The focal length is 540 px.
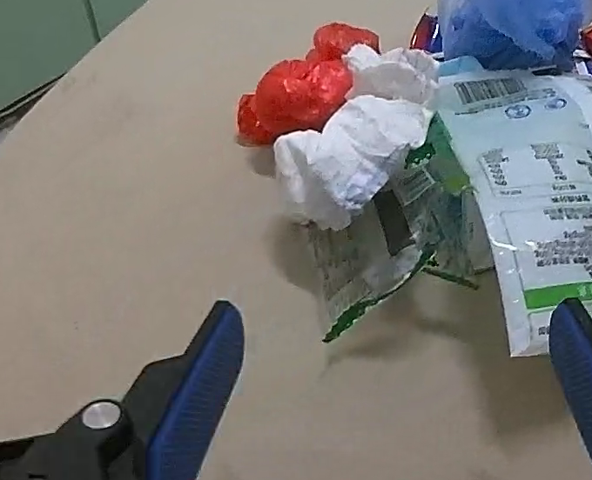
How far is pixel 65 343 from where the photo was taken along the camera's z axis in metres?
0.198

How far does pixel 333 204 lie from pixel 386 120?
3.8 cm

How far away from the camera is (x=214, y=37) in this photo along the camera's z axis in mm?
373

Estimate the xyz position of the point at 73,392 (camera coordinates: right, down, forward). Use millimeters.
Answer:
(-85, 59, 183)

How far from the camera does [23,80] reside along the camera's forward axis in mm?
1312

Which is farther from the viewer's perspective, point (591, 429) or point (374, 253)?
point (374, 253)

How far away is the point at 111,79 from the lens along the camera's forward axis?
1.146ft

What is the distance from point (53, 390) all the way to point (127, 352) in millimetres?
35

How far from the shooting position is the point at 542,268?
147 mm

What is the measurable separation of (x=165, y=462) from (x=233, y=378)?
0.038m

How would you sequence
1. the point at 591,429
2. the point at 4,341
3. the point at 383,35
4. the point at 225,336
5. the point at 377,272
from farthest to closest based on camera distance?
the point at 383,35
the point at 4,341
the point at 377,272
the point at 225,336
the point at 591,429

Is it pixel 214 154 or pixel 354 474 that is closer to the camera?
pixel 354 474

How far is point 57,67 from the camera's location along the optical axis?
1.368 meters

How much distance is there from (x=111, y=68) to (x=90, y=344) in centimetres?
24.0

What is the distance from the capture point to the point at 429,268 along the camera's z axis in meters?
0.173

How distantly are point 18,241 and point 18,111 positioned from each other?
1.327 m

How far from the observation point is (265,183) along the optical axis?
0.248 metres

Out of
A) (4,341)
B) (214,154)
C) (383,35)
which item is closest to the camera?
(4,341)

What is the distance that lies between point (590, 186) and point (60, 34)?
149.3 centimetres

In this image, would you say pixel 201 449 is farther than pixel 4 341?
No

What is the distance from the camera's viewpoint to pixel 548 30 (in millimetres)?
212

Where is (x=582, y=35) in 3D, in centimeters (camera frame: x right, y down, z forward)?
(14.7, -10.5, 23.1)

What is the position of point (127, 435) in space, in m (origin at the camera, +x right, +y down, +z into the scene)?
(-0.028, 0.032, 0.079)
